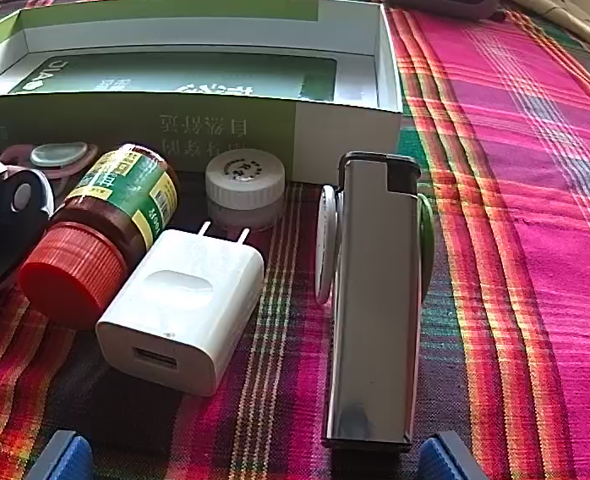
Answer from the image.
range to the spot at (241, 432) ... 12.1 cm
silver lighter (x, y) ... (374, 305)
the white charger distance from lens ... 12.6 cm
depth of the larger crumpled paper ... Larger crumpled paper not visible
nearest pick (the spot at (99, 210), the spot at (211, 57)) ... The spot at (99, 210)
